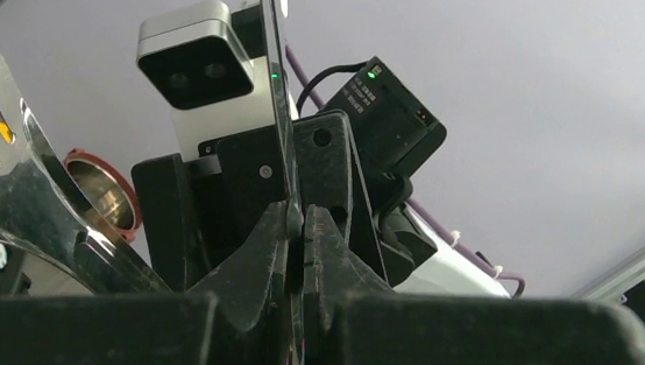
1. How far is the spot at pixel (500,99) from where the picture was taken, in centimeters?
82.3cm
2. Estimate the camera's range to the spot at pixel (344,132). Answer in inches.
7.9in
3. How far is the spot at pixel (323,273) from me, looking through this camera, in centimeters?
9.3cm
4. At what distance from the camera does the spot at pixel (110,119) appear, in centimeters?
82.5cm
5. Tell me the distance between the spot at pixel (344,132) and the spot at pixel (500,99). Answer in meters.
0.692m
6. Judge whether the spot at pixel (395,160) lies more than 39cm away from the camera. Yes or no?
No
